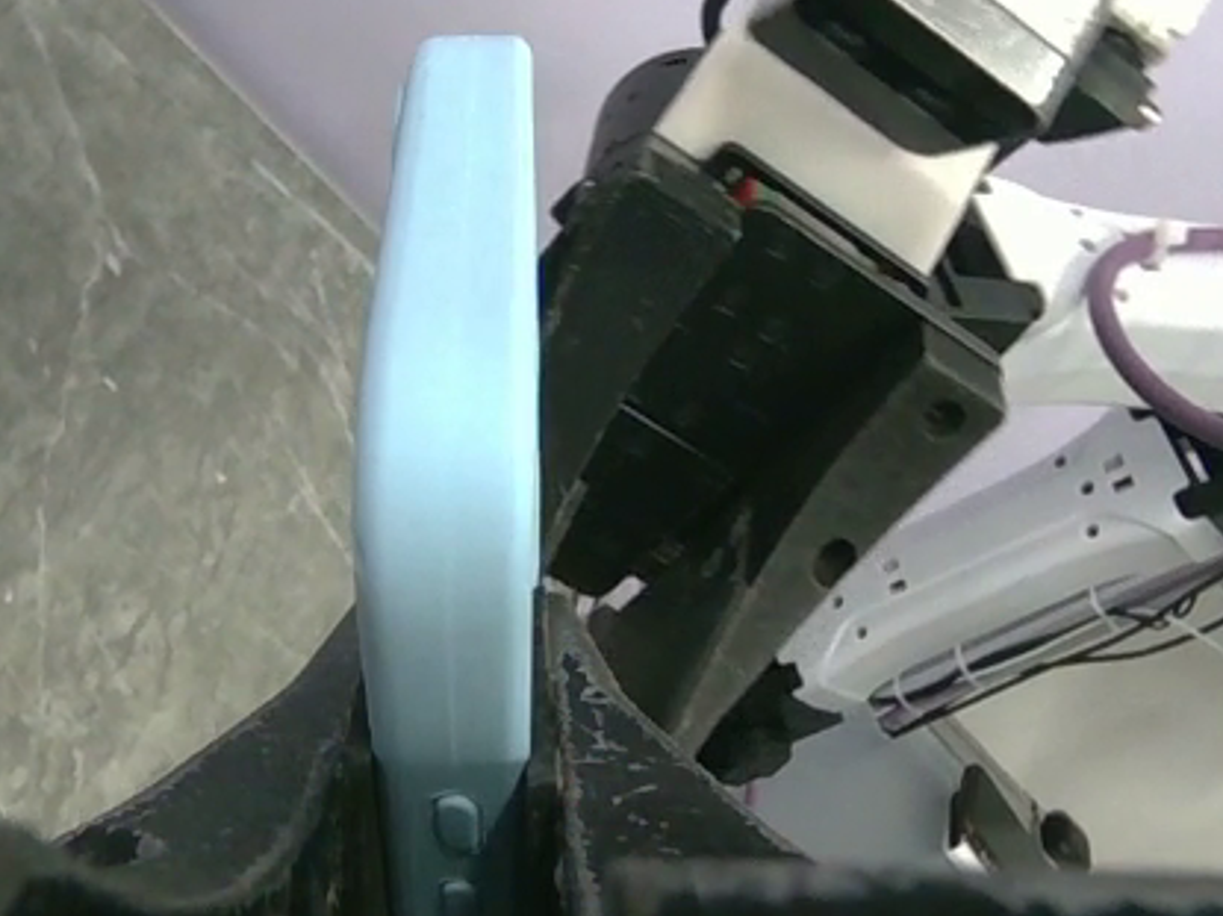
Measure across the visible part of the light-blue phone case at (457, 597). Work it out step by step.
Actual size ≈ 1.2 cm
Edge pixels: (358, 597), (534, 597)
Apparent size = 534 - 358 = 176 px
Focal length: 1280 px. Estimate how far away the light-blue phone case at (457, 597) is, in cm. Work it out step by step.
Depth = focal length * actual size / apparent size = 1280 * 1.2 / 176 = 8.7 cm
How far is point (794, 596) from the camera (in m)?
0.235
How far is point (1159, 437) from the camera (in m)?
0.520
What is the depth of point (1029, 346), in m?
0.372
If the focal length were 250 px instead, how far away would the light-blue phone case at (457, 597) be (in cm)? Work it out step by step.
Depth = focal length * actual size / apparent size = 250 * 1.2 / 176 = 1.7 cm
